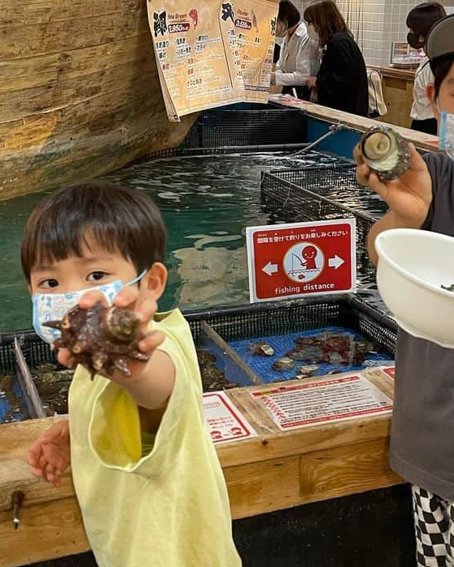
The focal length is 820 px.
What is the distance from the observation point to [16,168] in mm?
4593

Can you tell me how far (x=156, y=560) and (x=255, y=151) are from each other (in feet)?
17.1

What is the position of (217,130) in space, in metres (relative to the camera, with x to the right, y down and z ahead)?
(-0.07, -1.22, 6.63)

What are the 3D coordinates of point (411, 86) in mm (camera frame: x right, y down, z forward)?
(2211, -2363, 9805)

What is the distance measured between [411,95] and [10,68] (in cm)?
675

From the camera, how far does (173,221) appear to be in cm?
431

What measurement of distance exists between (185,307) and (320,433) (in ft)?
4.74

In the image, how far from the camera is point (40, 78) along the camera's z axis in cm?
422

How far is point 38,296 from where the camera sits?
1.09m

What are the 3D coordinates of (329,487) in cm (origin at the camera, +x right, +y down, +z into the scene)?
(20, 39, 157)

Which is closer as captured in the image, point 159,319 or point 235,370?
point 159,319

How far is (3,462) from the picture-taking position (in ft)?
4.51

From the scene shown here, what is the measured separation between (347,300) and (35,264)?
1.73m

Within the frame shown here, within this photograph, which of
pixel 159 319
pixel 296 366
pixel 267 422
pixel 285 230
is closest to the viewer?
pixel 159 319

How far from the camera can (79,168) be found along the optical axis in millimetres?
5046

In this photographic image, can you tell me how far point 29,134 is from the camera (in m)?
4.49

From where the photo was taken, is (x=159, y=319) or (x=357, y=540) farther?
(x=357, y=540)

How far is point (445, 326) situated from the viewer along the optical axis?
1098 millimetres

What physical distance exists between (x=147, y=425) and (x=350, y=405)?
0.63 metres

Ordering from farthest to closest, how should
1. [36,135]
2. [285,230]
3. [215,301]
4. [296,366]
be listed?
[36,135] → [215,301] → [296,366] → [285,230]

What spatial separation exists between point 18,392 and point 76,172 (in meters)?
2.98

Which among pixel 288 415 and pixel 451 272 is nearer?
pixel 451 272

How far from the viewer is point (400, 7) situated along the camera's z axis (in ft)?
36.0
